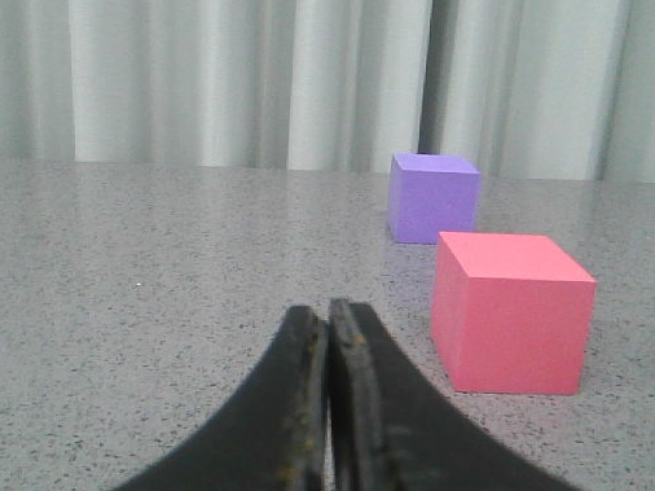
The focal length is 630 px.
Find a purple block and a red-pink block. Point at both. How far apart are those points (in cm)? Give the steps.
Purple block: at (432, 197), depth ≈ 49.5 cm
Red-pink block: at (510, 312), depth ≈ 29.7 cm
Offset across the image ≈ 5.5 cm
Depth offset = 49.5 - 29.7 = 19.8 cm
Distance = √(offset across the image² + depth offset²) = √(5.5² + 19.8²) = 20.5 cm
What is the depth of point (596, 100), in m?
0.719
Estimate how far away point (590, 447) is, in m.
0.274
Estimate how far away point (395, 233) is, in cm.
50.5
